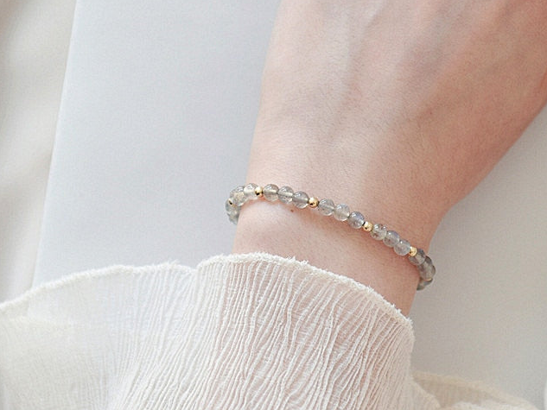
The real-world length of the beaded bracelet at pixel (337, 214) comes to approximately 5.7 cm.
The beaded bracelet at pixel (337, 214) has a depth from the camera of 39.6 cm.
